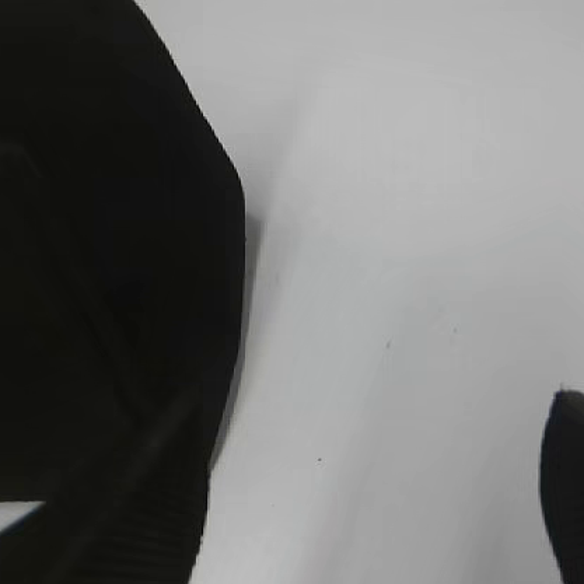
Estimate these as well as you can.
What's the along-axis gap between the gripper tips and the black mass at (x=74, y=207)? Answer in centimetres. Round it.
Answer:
8 cm
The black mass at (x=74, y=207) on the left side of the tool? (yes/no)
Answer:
Yes
